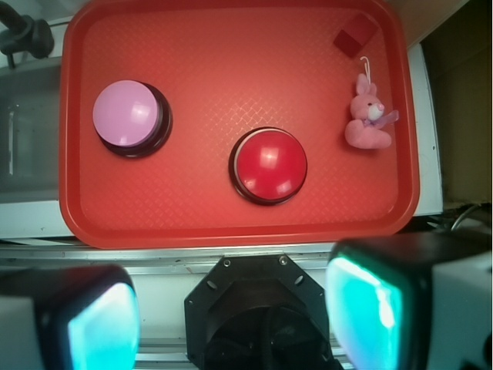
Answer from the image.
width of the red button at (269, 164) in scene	3.2 in
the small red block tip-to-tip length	2.0 in
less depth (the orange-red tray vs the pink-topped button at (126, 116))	The pink-topped button
